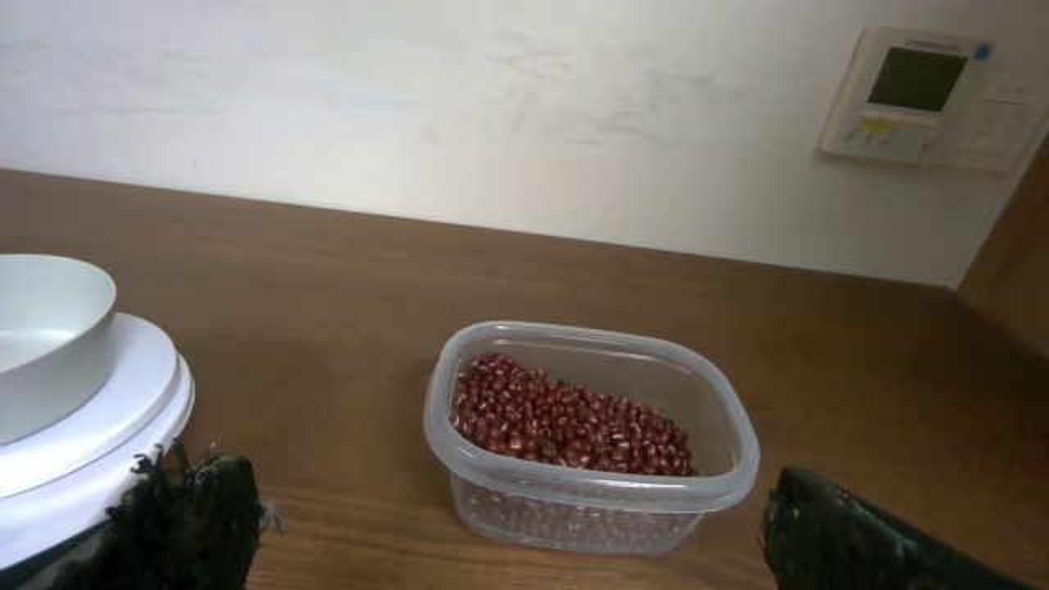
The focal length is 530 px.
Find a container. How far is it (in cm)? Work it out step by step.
Position in the image: (536, 505)
Endpoints: (425, 422), (757, 459)
Size in the image = √((757 − 425)² + (459 − 422)²) = 334 px
True size ≈ 15.1 cm
Depth = focal length × true size / size in the image = 530 × 15.1 / 334 = 24.0 cm
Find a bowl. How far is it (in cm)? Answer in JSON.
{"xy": [56, 289], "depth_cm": 29.4}
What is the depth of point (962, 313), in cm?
58.1
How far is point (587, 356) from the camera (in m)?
0.320
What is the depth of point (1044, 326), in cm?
52.6
